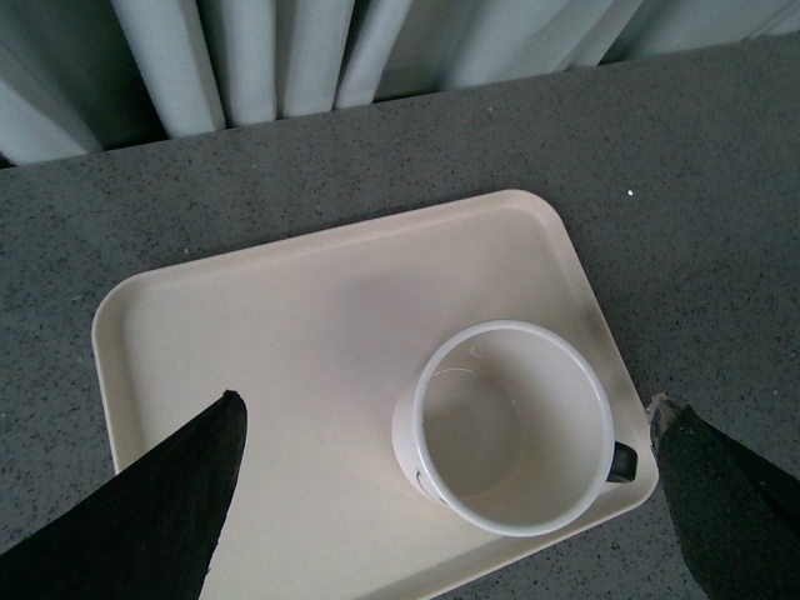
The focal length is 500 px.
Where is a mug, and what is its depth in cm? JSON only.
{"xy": [504, 428], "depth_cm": 30.5}
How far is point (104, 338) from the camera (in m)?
0.28
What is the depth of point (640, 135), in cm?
41.0
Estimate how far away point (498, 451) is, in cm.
29.9
